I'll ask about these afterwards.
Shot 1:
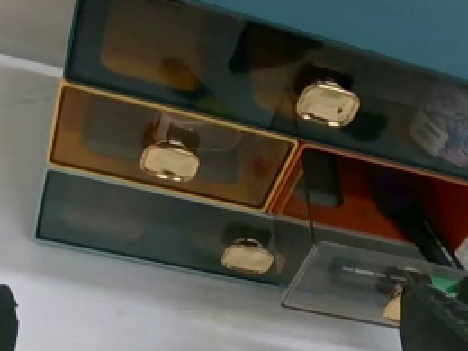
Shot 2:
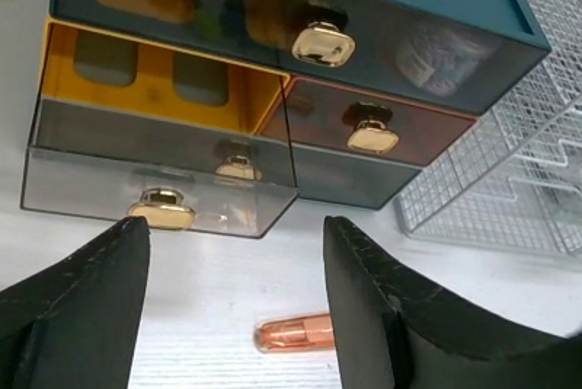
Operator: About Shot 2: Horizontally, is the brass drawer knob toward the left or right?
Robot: left
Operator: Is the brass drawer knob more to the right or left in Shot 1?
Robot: right
